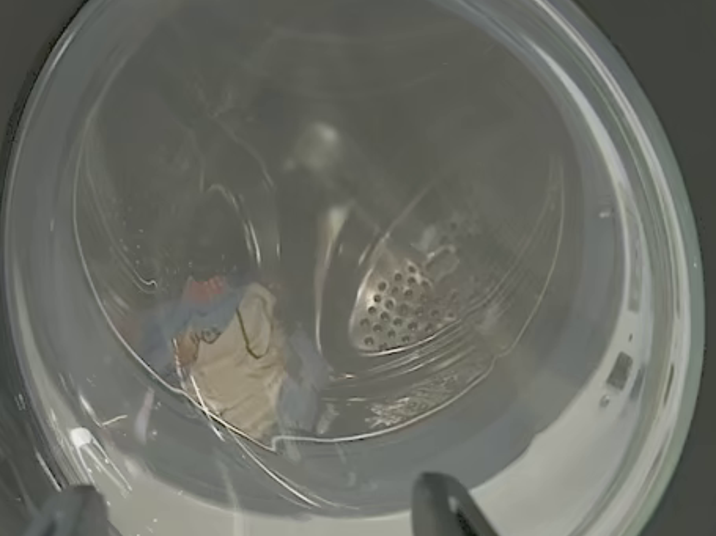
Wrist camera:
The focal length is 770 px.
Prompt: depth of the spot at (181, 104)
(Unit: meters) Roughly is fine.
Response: Around 0.37 meters.

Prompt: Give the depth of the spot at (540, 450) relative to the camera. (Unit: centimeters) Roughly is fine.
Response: Around 42 centimeters.

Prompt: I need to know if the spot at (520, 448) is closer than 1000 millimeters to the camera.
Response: Yes.

